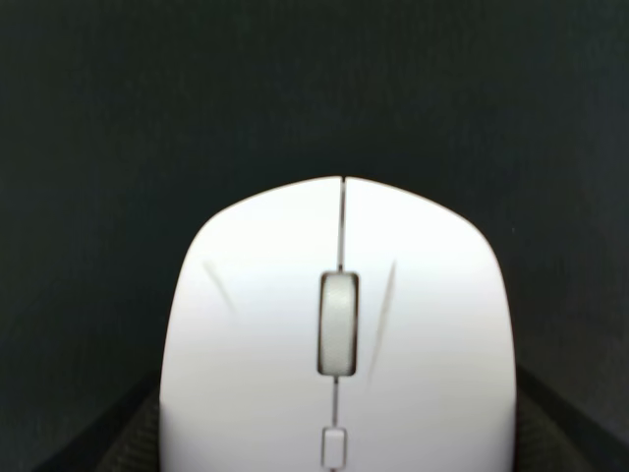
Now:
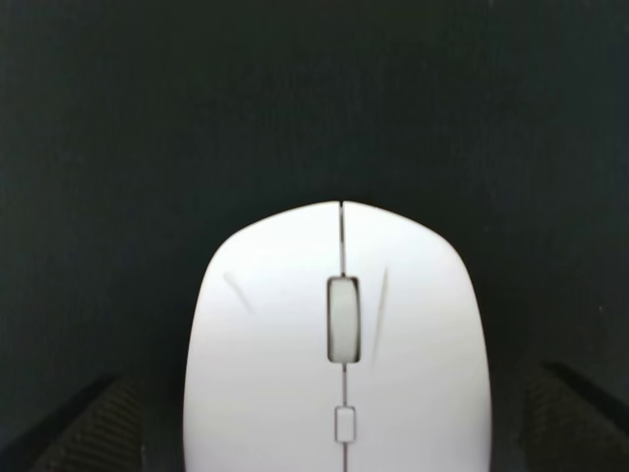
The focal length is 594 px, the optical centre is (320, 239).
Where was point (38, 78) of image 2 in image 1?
out of view
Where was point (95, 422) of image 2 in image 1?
on the gripper
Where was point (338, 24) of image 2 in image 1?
out of view
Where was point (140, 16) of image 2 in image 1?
out of view
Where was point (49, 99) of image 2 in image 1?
out of view
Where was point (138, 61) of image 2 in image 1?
out of view
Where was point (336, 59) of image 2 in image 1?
out of view
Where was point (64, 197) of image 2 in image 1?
out of view
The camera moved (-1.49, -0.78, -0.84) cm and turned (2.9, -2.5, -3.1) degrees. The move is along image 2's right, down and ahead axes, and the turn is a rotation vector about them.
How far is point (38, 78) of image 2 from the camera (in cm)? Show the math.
In image 1: out of view, so can't triangulate
Depth by eye ≈ 12.3 cm
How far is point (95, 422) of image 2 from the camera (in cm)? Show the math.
In image 1: it moves with the camera, so can't triangulate
Depth by eye ≈ 9.6 cm
